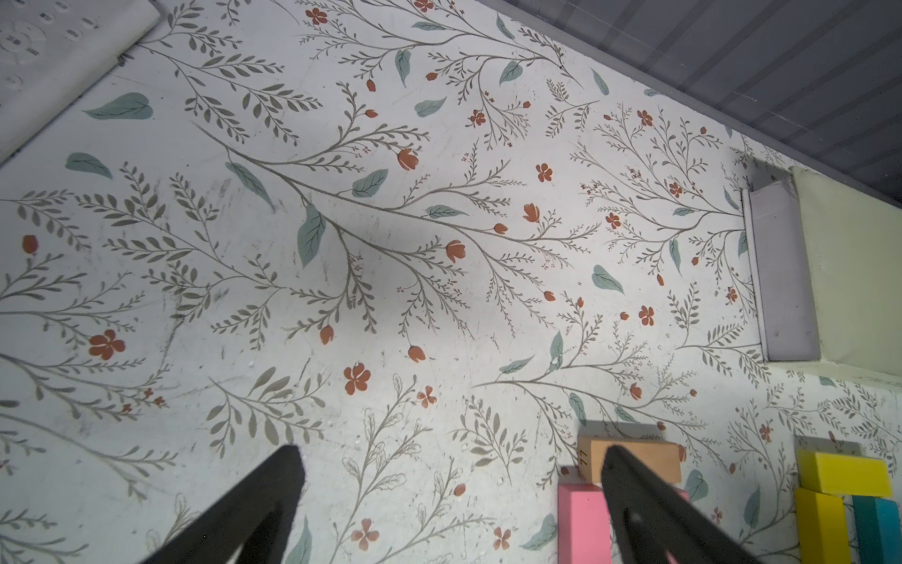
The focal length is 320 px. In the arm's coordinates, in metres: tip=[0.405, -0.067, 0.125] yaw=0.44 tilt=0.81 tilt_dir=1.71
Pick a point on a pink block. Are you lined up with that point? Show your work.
Pink block: at (584, 520)
Where the gripper would land if lowered vertically: (399, 421)
Gap right in the picture ≈ 0.115 m
Gap up in the picture ≈ -0.057 m
Picture right, in the arm's axes = (cos(yaw), sin(yaw)) = (cos(0.44), sin(0.44)) = (0.905, 0.426)
Picture up, in the arm's axes = (-sin(yaw), cos(yaw)) = (-0.426, 0.905)
Move = gap right × picture right + gap up × picture up = 0.115 × (0.905, 0.426) + (-0.057) × (-0.426, 0.905) = (0.128, -0.003) m
Goal = tip + move = (0.405, -0.067) + (0.128, -0.003) = (0.533, -0.070) m
Distance to move = √(0.128² + (-0.003)²) = 0.128 m
Lined up (within 0.02 m)? 0.128 ≥ 0.02, so no
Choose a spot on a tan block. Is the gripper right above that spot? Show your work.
Tan block: at (659, 455)
Where the gripper would land if lowered vertically: (399, 421)
Gap right in the picture ≈ 0.181 m
Gap up in the picture ≈ -0.027 m
Picture right, in the arm's axes = (cos(yaw), sin(yaw)) = (cos(0.44), sin(0.44)) = (0.905, 0.426)
Picture up, in the arm's axes = (-sin(yaw), cos(yaw)) = (-0.426, 0.905)
Move = gap right × picture right + gap up × picture up = 0.181 × (0.905, 0.426) + (-0.027) × (-0.426, 0.905) = (0.175, 0.053) m
Goal = tip + move = (0.405, -0.067) + (0.175, 0.053) = (0.580, -0.014) m
Distance to move = √(0.175² + 0.053²) = 0.183 m
Lined up (within 0.02 m)? 0.183 ≥ 0.02, so no
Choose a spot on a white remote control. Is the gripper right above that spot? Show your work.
White remote control: at (76, 53)
Where the gripper would land if lowered vertically: (399, 421)
Gap right in the picture ≈ -0.192 m
Gap up in the picture ≈ 0.188 m
Picture right, in the arm's axes = (cos(yaw), sin(yaw)) = (cos(0.44), sin(0.44)) = (0.905, 0.426)
Picture up, in the arm's axes = (-sin(yaw), cos(yaw)) = (-0.426, 0.905)
Move = gap right × picture right + gap up × picture up = -0.192 × (0.905, 0.426) + 0.188 × (-0.426, 0.905) = (-0.254, 0.088) m
Goal = tip + move = (0.405, -0.067) + (-0.254, 0.088) = (0.151, 0.021) m
Distance to move = √((-0.254)² + 0.088²) = 0.269 m
Lined up (within 0.02 m)? 0.269 ≥ 0.02, so no
